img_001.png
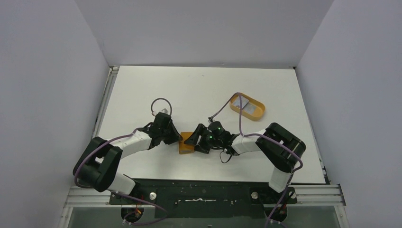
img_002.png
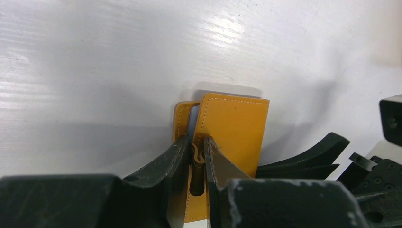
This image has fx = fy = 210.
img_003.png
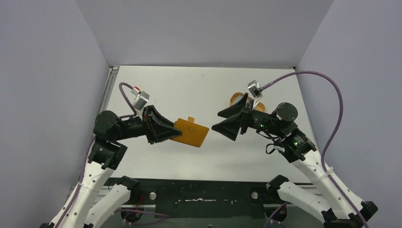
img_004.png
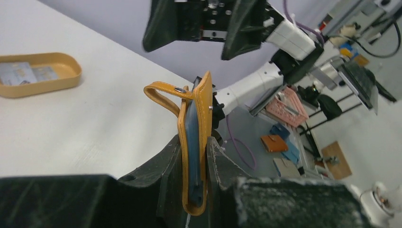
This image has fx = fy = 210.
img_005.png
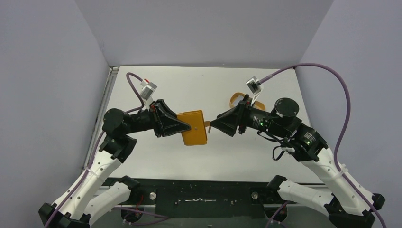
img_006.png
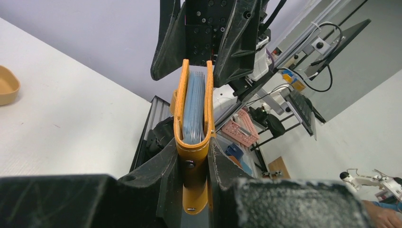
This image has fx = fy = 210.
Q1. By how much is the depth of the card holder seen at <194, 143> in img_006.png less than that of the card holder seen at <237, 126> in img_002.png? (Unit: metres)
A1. 0.058m

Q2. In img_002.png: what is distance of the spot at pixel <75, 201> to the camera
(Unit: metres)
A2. Roughly 0.031m

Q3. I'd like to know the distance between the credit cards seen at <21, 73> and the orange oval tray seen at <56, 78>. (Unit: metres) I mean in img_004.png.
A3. Roughly 0.074m

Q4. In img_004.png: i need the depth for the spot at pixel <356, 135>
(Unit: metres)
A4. Roughly 2.393m

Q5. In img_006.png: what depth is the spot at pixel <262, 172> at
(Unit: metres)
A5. Roughly 2.918m

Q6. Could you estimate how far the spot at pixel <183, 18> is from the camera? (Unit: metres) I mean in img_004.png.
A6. Roughly 0.276m

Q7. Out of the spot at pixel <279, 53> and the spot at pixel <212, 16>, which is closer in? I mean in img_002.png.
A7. The spot at pixel <212, 16>

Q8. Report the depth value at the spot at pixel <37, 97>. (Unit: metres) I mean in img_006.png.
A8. Roughly 0.536m

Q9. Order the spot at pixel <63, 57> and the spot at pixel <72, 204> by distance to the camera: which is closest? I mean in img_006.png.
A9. The spot at pixel <72, 204>

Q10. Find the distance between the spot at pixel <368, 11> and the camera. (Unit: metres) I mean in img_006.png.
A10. Roughly 2.733m

